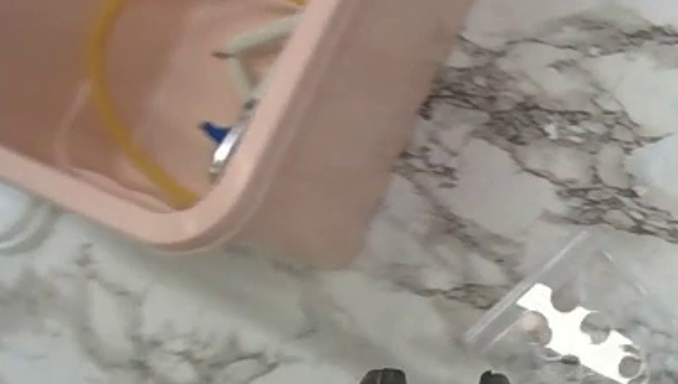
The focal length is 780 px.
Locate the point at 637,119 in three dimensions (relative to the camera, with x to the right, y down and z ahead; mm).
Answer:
(147, -37, 373)

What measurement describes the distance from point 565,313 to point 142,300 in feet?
0.780

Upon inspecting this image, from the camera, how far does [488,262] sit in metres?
0.380

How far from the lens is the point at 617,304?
0.347 meters

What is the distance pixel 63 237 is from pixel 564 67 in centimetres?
30.7

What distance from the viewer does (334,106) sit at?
12.60 inches

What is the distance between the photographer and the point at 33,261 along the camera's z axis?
1.630ft

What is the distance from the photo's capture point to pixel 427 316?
15.10 inches

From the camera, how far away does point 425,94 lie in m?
0.413

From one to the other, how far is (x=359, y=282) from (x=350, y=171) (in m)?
0.072

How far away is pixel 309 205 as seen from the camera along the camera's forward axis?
1.099 feet

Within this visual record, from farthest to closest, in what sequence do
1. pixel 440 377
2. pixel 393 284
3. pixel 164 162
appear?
pixel 164 162 > pixel 393 284 > pixel 440 377

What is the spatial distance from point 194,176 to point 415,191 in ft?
0.431

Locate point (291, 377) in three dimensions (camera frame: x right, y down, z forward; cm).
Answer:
(-2.4, 9.6, 40.3)

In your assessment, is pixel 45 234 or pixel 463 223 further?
pixel 45 234

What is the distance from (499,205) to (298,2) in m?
0.167

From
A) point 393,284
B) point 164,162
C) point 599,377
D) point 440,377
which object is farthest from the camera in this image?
point 164,162

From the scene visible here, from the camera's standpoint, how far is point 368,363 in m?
0.388

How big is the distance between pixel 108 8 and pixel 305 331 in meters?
0.205

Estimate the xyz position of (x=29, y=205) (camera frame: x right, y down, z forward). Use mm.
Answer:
(-178, 10, 493)

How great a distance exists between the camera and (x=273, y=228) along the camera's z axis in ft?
1.046

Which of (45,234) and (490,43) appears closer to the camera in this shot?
(490,43)
